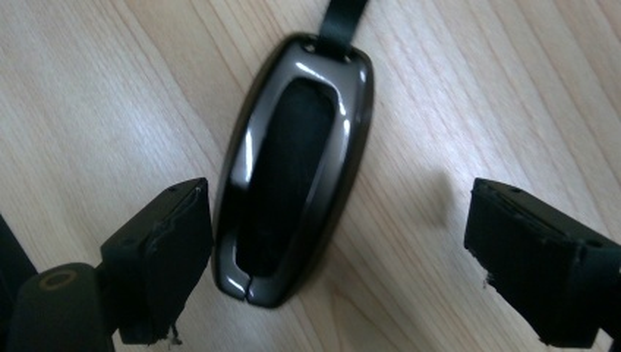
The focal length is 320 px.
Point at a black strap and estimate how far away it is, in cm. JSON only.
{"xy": [333, 38], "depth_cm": 10.2}
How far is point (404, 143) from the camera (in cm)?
10.9
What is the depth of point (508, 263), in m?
0.07
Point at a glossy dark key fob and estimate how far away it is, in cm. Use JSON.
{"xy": [296, 147], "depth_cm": 9.7}
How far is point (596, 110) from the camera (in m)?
0.10
